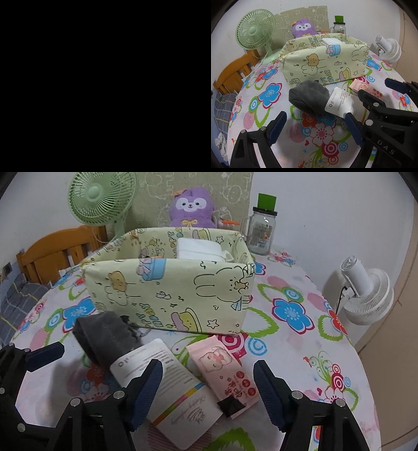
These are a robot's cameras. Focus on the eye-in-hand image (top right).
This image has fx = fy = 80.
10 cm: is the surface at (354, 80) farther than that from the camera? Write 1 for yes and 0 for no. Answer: 1
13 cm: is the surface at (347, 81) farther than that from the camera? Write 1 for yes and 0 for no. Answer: 1
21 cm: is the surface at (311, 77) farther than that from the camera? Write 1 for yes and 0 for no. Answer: 0
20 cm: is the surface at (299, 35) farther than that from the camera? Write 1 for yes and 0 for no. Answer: 1
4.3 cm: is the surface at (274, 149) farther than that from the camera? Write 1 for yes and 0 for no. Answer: 1
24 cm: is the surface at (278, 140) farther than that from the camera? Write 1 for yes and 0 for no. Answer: 0
